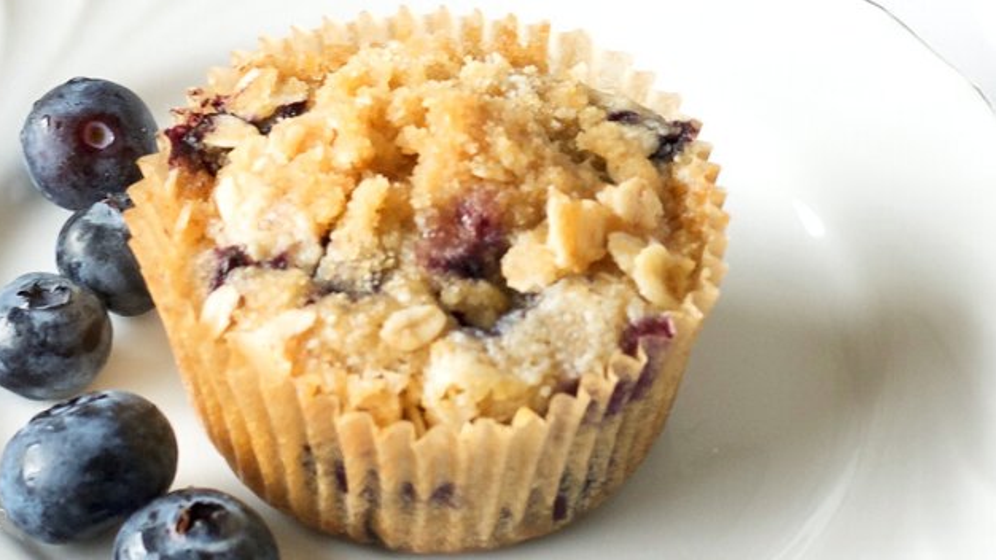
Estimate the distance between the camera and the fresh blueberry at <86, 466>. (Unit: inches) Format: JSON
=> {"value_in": 10.3}
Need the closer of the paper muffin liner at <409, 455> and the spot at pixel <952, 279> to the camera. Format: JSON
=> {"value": "paper muffin liner at <409, 455>"}
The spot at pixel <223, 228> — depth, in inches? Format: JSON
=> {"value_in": 10.7}
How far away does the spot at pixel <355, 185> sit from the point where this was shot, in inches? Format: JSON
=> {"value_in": 10.6}
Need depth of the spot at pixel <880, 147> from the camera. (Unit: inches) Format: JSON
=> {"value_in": 12.4}
